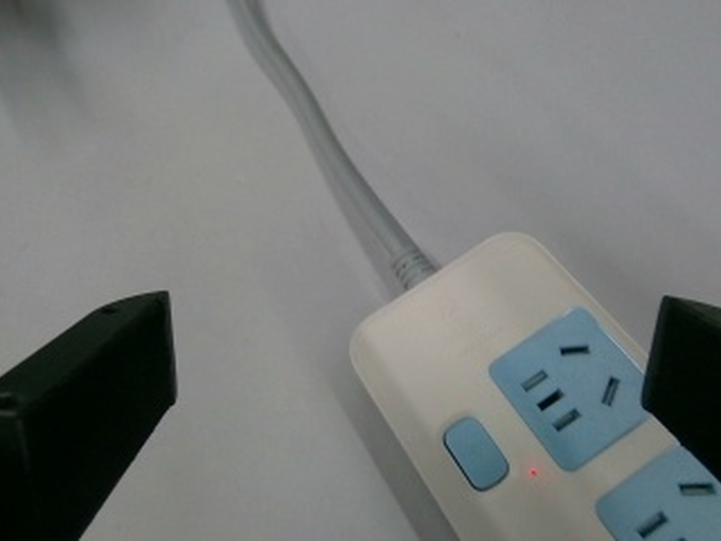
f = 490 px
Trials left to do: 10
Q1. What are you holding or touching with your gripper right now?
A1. My gripper isn't holding or touching anything; its jaws are open.

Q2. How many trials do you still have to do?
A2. 10 trials

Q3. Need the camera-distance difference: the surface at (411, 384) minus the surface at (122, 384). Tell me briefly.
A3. Estimated 6.8 cm.

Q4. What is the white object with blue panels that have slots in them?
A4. It is a power strip.

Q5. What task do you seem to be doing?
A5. I seem to be reaching toward a power strip, but the exact task isn't clear.

